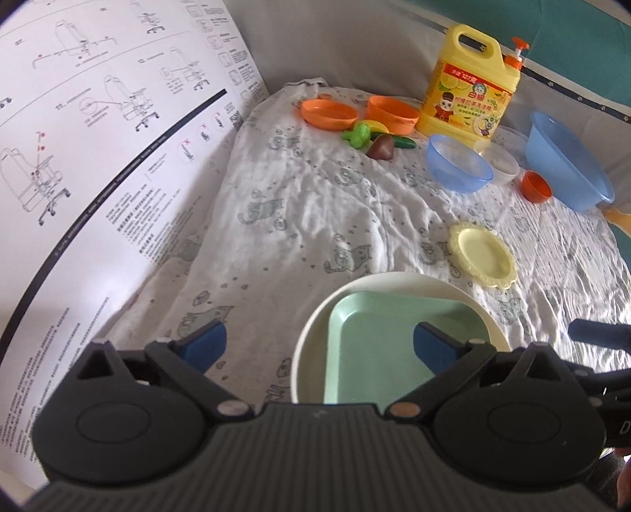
Which object has the greater depth, pixel (416, 376) or pixel (348, 52)?
Answer:
pixel (348, 52)
farther from camera: pixel (278, 137) than pixel (73, 281)?
Answer:
yes
Straight-line distance, pixel (379, 188) to pixel (231, 206) (inches)? No need to be exact. Number only.
Answer:
7
Tell me: pixel (379, 188) or pixel (231, 206), which is nearer the camera?
Answer:
pixel (231, 206)
What is the depth value of pixel (104, 192) (inches)? No need to be exact. Number only.
Answer:
9
